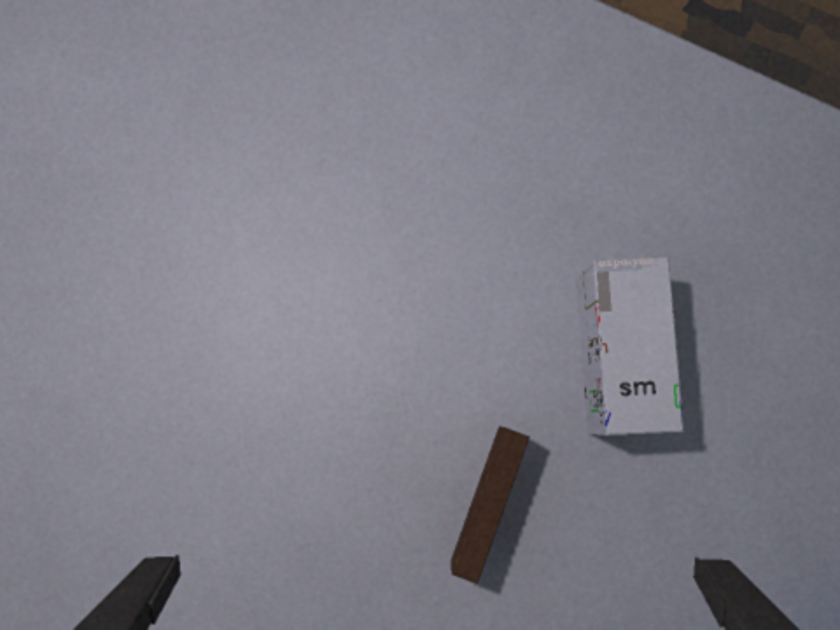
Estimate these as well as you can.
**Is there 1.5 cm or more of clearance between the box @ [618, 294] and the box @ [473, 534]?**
yes

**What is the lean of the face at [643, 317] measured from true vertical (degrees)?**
90

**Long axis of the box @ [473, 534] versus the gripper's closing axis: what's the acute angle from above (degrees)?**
70

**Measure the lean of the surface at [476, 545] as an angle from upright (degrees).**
90

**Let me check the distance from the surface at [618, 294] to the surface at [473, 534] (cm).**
12.3

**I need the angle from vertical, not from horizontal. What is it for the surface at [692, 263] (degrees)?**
90

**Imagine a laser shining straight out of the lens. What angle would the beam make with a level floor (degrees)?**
83

